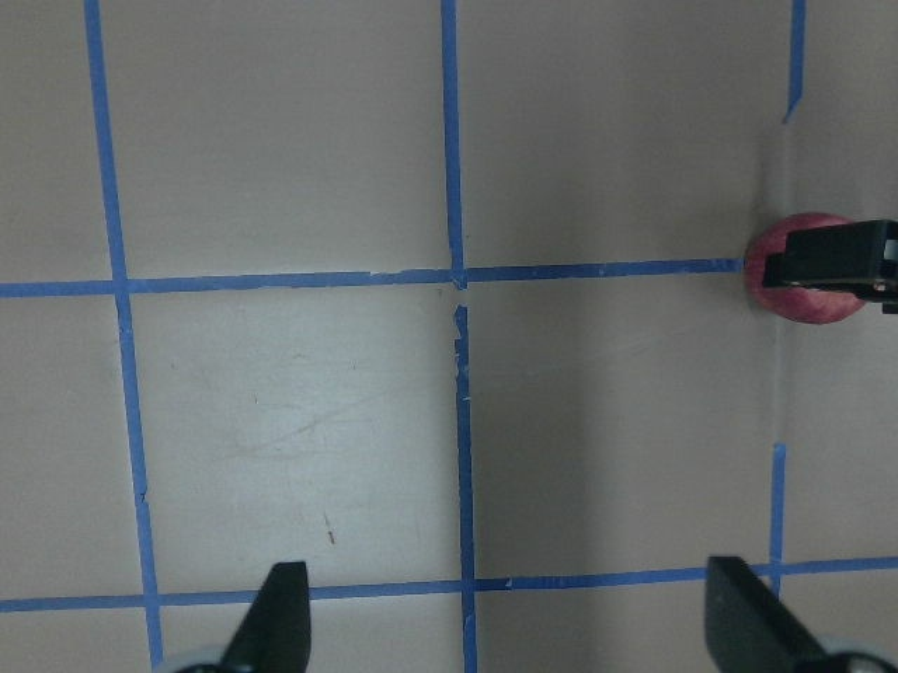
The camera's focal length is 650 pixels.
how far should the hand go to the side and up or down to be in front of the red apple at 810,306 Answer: 0.217 m right and 0.049 m up.
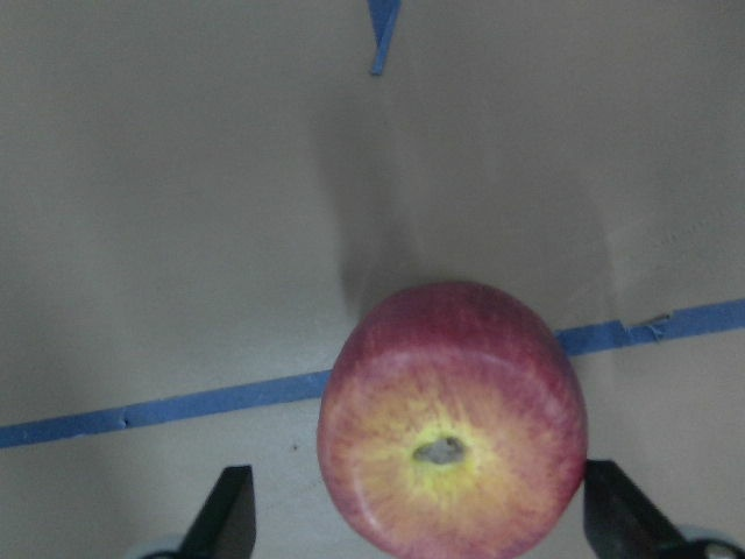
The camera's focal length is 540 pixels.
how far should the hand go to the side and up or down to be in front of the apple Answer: 0.007 m right and 0.027 m up.
